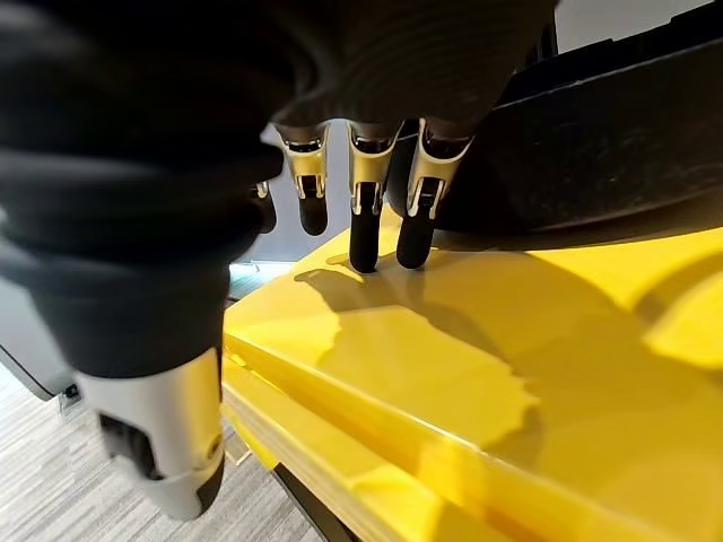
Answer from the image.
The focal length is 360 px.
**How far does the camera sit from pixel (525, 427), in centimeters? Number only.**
7.8

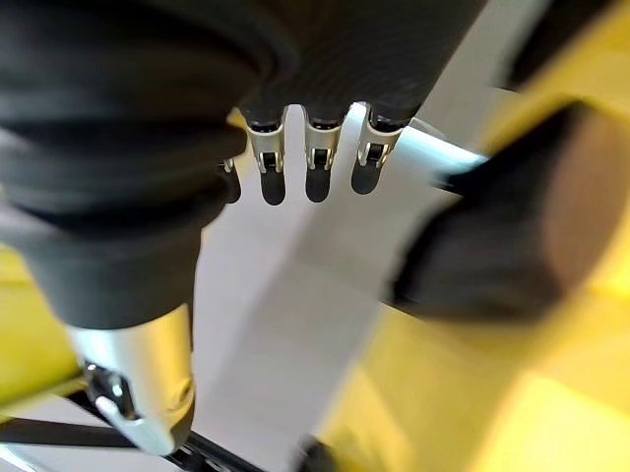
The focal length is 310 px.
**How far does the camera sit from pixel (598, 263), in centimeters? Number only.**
19.3

